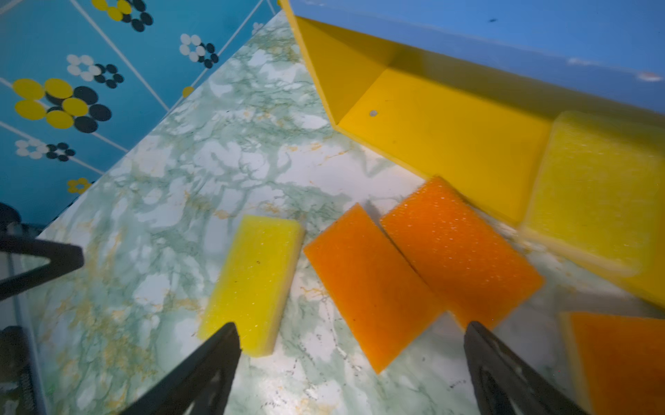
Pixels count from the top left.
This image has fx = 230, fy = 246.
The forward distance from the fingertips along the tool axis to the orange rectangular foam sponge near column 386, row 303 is 72 millimetres.
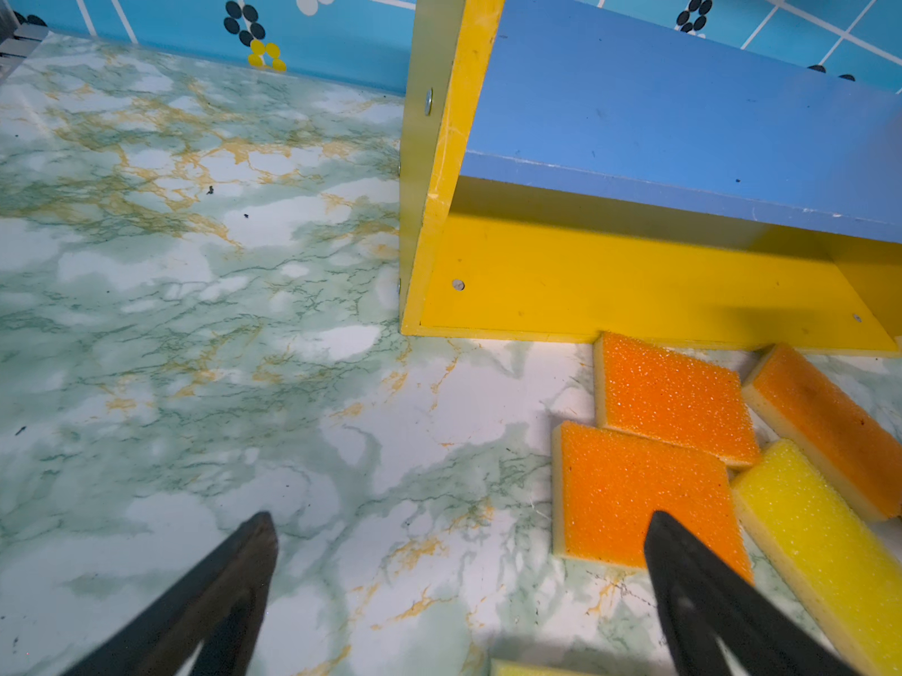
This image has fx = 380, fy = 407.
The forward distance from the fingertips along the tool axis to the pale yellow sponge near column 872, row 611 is 65 millimetres.
